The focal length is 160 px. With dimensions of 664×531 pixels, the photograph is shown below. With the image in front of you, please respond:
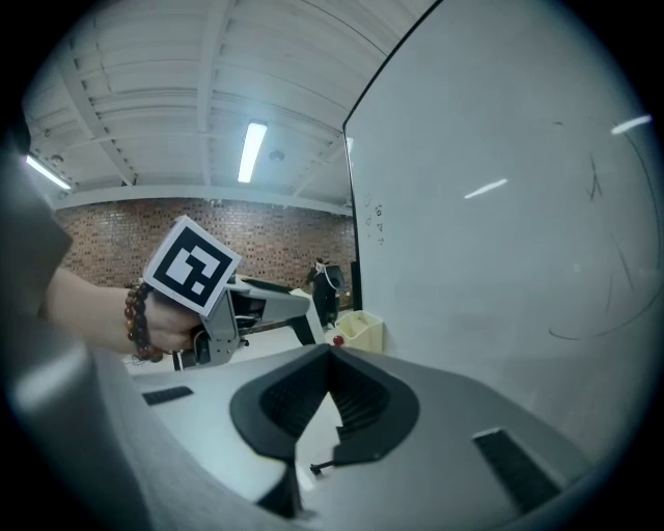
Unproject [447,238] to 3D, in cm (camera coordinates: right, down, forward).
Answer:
(19.4, -4.4, 22.9)

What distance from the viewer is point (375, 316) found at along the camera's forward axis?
440 millimetres

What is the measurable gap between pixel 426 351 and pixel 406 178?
366mm

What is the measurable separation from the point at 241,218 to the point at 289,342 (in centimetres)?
229.3

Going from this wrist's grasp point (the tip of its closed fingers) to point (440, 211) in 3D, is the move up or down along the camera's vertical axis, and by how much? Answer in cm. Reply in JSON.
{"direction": "up", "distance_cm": 14.6}

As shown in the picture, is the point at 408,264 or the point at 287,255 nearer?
the point at 408,264

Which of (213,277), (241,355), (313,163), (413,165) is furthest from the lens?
(313,163)

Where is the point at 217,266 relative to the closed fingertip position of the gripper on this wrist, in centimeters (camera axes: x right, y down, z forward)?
(-9.6, -5.1, 1.5)

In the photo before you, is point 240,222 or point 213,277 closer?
point 213,277

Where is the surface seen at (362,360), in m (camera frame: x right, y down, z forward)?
(0.018, 0.058, 0.085)

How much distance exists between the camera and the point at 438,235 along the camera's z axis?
246 millimetres

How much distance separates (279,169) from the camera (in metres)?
2.44

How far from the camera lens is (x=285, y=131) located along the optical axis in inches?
65.75

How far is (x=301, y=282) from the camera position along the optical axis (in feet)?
10.31

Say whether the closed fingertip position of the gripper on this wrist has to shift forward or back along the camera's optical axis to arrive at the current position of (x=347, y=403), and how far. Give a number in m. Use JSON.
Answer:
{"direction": "back", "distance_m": 0.026}

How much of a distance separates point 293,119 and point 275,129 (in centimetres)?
26.9

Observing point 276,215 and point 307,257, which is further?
point 307,257

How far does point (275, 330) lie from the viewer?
269.4 cm

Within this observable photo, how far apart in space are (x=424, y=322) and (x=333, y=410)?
412mm

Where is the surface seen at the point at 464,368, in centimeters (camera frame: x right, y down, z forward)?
(22.3, 17.7, 18.9)

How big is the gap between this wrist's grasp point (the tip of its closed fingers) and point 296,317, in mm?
148

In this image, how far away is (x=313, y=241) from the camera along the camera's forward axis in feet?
10.97

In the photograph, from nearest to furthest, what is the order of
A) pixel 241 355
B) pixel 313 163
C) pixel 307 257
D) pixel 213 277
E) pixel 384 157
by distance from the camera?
pixel 213 277 → pixel 384 157 → pixel 241 355 → pixel 313 163 → pixel 307 257

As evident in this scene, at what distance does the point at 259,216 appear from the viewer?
106.73 inches

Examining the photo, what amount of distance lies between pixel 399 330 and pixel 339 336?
169mm

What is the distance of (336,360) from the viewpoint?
0.306 feet

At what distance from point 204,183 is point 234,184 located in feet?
1.75
